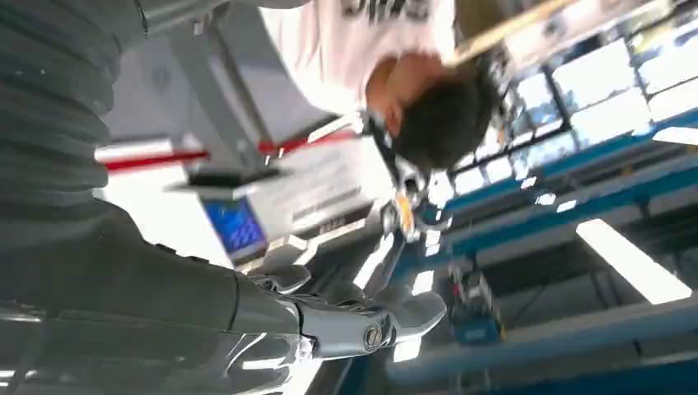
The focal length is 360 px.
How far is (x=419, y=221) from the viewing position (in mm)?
2162

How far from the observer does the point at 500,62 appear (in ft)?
12.12
